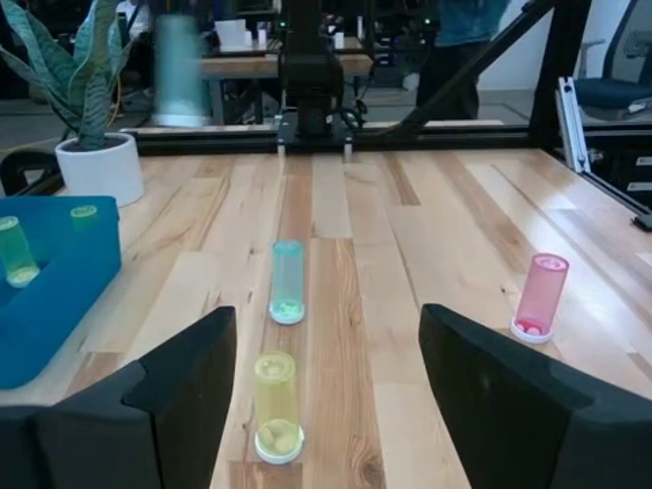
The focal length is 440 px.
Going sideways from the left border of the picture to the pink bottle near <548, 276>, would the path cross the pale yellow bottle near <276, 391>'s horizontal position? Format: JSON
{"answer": "yes"}
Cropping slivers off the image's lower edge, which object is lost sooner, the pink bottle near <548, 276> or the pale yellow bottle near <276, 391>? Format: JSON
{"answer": "the pale yellow bottle"}
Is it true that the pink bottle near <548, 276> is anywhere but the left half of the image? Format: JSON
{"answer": "yes"}
